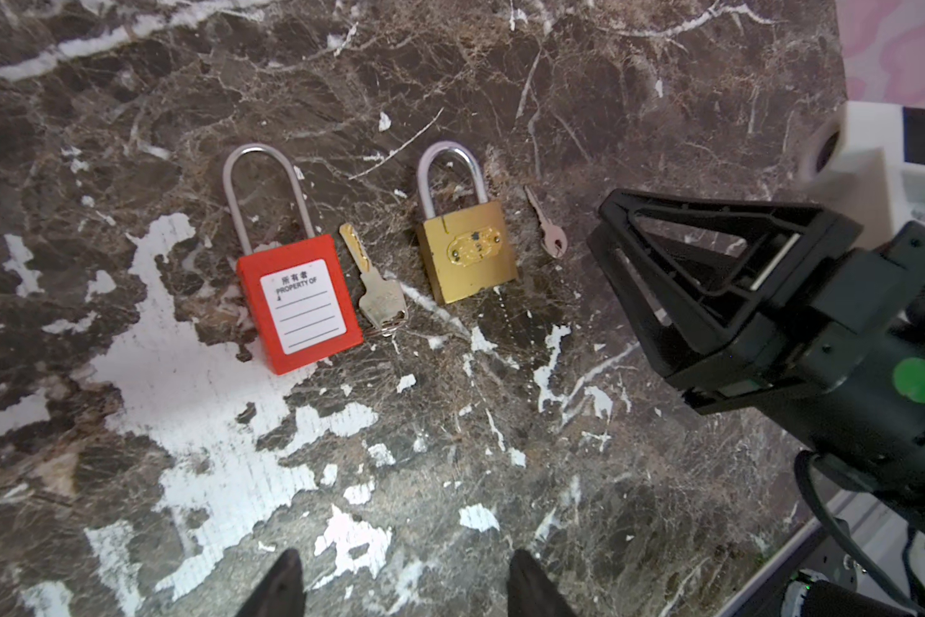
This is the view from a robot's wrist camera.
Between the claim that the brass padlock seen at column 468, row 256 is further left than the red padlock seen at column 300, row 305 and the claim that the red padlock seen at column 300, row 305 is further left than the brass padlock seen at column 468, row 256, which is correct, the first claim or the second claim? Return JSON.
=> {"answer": "the second claim"}
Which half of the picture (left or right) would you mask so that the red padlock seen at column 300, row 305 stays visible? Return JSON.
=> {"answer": "right"}
